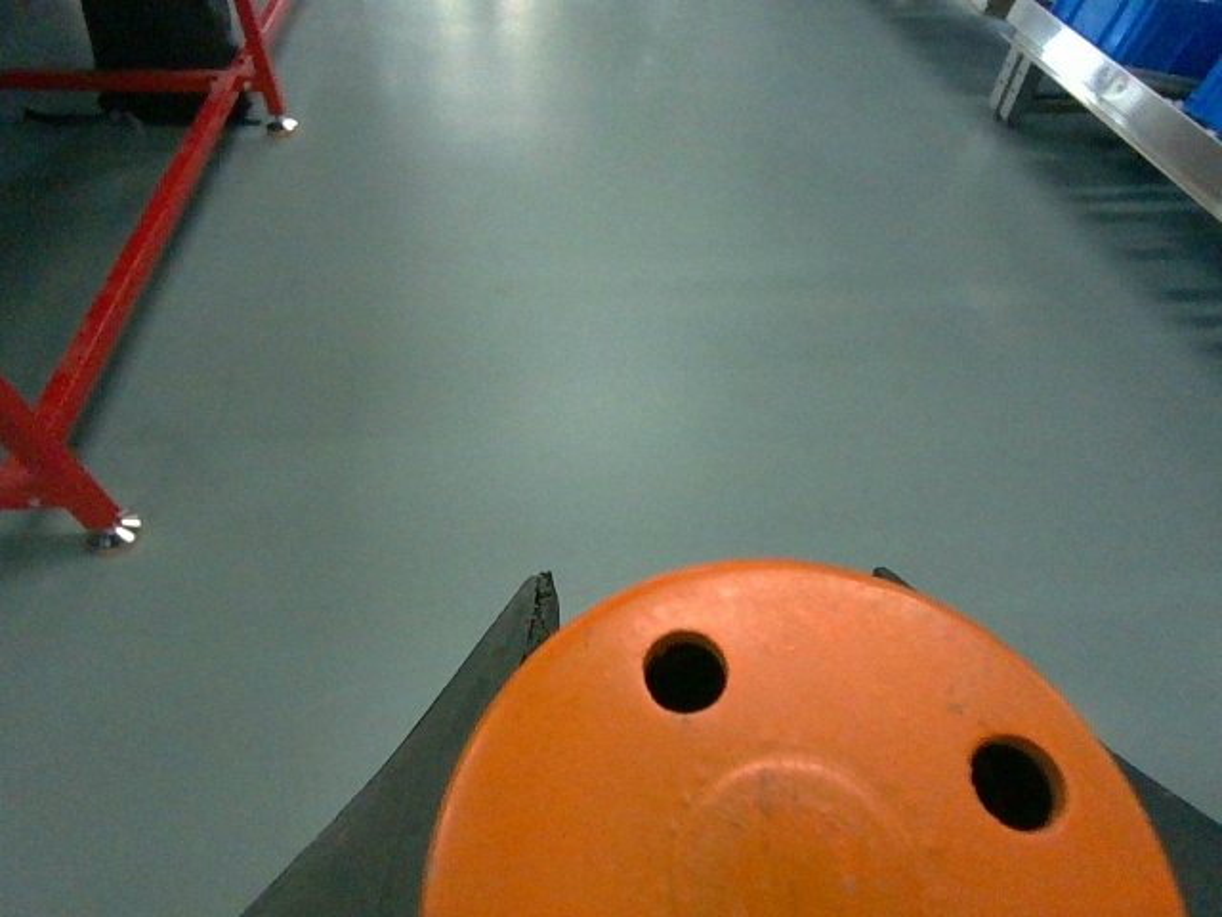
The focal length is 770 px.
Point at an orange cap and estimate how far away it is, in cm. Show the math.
Position in the image: (802, 765)
Edges: (470, 738), (1095, 738)
Size in pixels = 1095 − 470 = 625 px
True size ≈ 5.9 cm
Distance from the camera = focal length × true size / size in pixels = 770 × 5.9 / 625 = 7.3 cm
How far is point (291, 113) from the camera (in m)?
2.17
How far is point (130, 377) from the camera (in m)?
1.46
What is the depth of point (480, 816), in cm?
6.9
